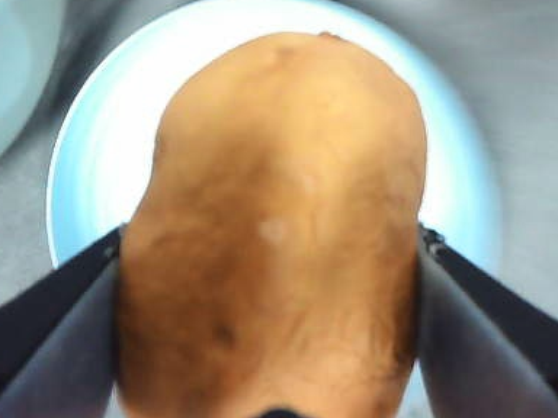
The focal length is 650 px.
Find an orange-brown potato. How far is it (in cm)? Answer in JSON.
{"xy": [269, 248], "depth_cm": 9.6}
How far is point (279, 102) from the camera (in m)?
0.105
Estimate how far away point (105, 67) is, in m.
0.296
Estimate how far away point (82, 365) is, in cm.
9.8
